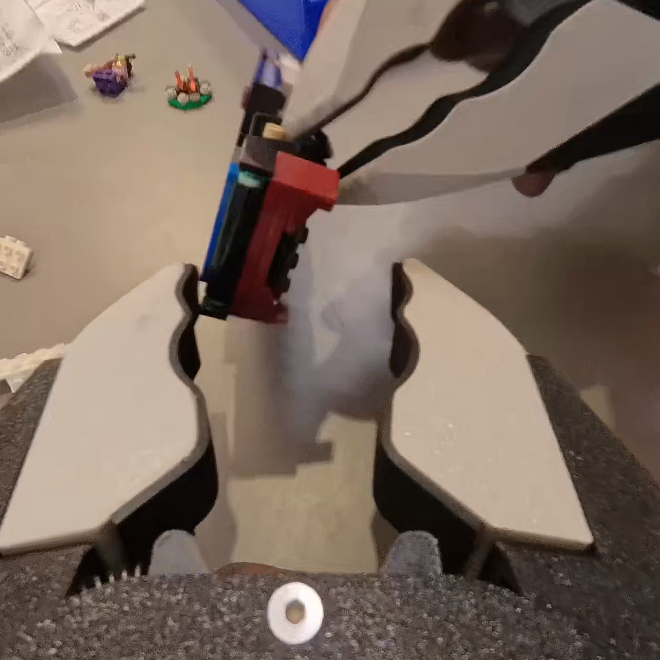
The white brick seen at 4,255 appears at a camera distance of 22 cm.
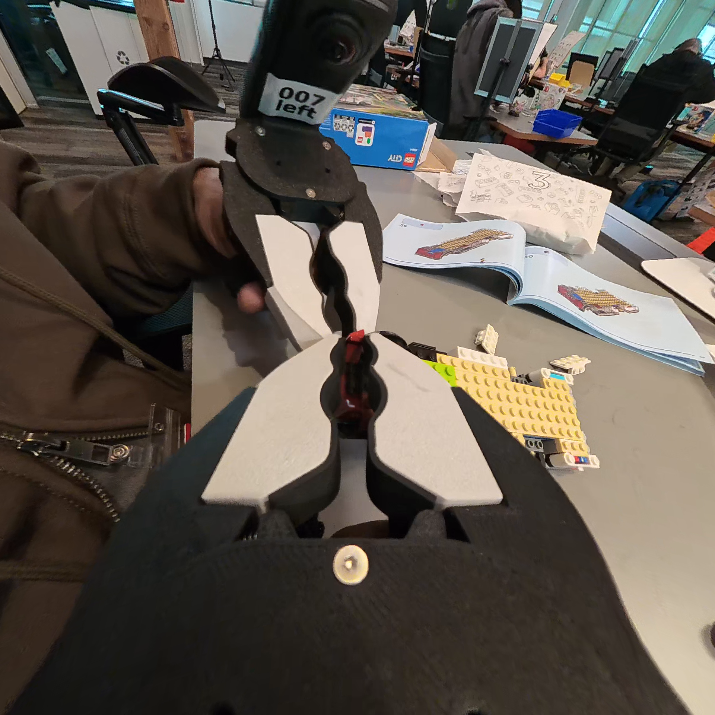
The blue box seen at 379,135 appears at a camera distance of 50 cm.
